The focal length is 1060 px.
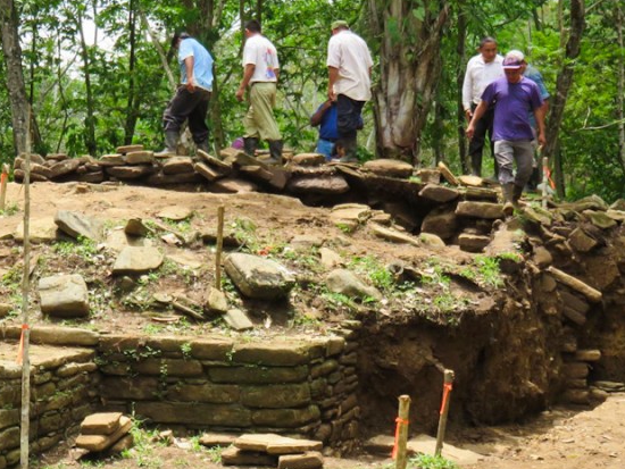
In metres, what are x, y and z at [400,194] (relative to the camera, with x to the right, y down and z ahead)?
(0.89, -0.40, 10.77)

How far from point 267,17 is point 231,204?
1056cm

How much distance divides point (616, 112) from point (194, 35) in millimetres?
10463

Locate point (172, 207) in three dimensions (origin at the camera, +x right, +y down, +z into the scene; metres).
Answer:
(-1.24, -0.24, 9.30)

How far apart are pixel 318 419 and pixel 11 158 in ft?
43.1

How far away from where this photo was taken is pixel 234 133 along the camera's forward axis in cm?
2148

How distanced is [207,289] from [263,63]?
3.90 m

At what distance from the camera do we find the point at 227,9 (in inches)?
800

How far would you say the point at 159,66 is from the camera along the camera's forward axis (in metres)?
19.9

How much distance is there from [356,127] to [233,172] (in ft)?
5.09

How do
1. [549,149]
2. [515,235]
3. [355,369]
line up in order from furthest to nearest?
[549,149]
[515,235]
[355,369]

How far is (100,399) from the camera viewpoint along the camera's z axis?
7.36m

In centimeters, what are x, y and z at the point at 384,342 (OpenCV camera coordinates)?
(55, 83, 824)

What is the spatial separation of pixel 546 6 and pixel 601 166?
5277mm

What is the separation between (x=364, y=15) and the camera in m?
13.2

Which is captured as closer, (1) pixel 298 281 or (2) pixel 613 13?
(1) pixel 298 281

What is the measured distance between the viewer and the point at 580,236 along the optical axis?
11.1 m

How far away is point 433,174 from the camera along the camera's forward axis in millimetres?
10835

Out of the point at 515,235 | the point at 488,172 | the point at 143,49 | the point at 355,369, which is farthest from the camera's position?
the point at 488,172

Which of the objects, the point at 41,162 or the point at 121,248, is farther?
the point at 41,162

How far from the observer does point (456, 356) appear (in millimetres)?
8745

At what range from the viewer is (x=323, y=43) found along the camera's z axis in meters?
20.1

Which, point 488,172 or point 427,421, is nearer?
point 427,421
